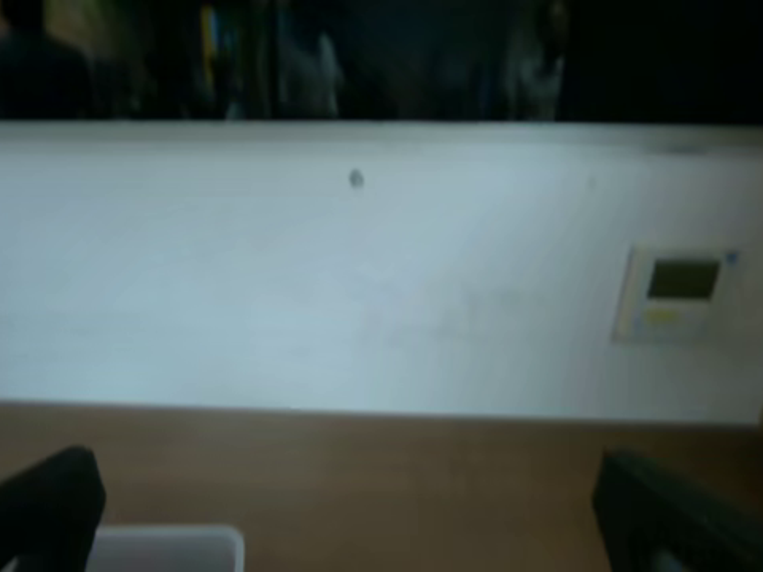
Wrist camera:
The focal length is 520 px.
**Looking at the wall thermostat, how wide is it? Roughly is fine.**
about 116 mm

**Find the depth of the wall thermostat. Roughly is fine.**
about 616 mm

